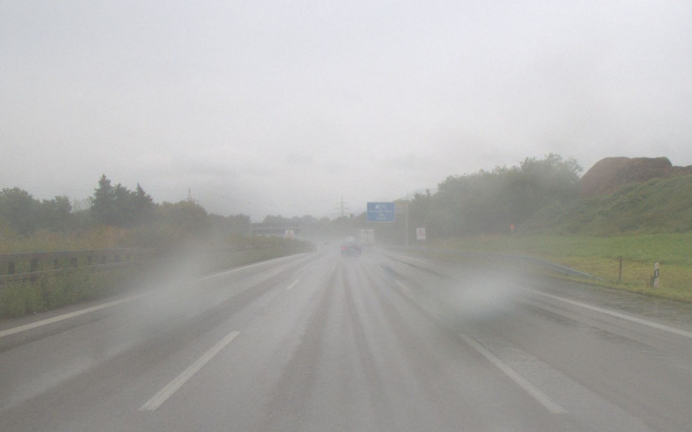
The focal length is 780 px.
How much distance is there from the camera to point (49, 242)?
20836 mm

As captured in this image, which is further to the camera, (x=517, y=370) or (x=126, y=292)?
(x=126, y=292)

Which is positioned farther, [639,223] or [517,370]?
[639,223]

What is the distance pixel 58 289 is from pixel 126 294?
4.18 m

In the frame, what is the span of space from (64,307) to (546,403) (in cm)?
1315

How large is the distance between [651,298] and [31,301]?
59.3 feet

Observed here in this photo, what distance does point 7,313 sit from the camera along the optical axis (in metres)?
15.1

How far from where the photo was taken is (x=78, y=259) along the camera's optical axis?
21259mm

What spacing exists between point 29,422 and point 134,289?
16977 millimetres

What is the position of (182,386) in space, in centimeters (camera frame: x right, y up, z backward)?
(-173, -172, -830)

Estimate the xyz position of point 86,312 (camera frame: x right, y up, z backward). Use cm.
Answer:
(-534, -190, -1623)

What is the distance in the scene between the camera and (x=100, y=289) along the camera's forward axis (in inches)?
786

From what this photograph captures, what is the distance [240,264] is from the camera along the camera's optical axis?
1839 inches

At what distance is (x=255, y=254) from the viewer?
186 feet

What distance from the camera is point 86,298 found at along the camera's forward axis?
18.9m

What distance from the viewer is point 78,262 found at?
2113 cm

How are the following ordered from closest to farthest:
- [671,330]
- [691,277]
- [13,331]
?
[13,331]
[671,330]
[691,277]

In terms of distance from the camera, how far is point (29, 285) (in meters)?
15.8

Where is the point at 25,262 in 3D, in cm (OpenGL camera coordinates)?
(-685, -95, -1694)

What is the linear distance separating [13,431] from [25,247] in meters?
13.7

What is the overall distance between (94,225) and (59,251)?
3263 mm

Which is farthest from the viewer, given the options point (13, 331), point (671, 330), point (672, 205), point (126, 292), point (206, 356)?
point (672, 205)
